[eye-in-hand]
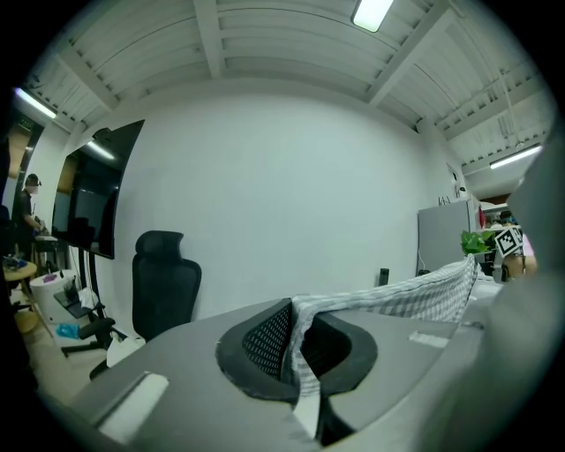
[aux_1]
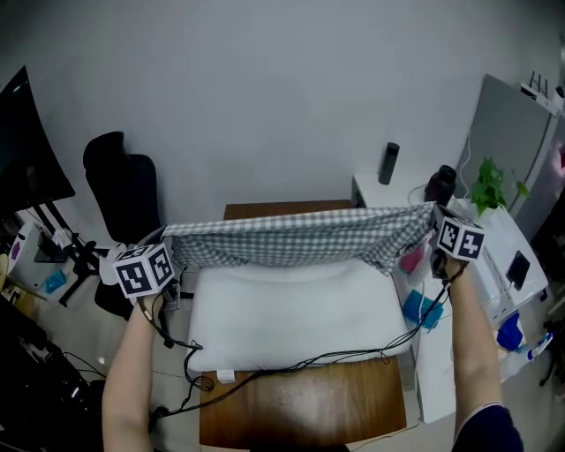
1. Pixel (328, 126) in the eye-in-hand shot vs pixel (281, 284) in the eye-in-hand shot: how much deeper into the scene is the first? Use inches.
5.4 inches
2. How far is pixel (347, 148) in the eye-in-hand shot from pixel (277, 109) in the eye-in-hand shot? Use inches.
25.7 inches
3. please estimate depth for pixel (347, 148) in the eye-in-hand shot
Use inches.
36.1 inches
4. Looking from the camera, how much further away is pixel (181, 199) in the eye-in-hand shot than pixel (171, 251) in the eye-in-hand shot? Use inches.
6.2 inches
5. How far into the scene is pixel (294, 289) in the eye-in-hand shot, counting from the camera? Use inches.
30.9 inches
